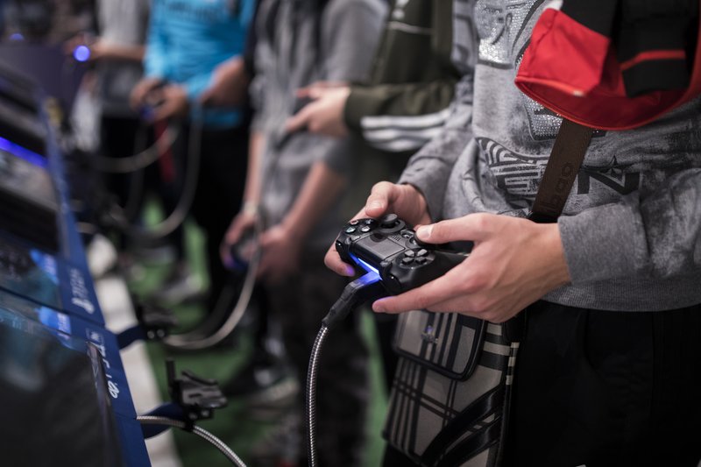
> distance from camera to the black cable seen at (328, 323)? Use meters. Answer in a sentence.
The range from the camera to the black cable seen at (328, 323) is 1.32 m.
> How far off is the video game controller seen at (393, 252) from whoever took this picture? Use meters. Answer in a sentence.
The estimated depth of the video game controller seen at (393, 252) from the camera is 1.28 m.
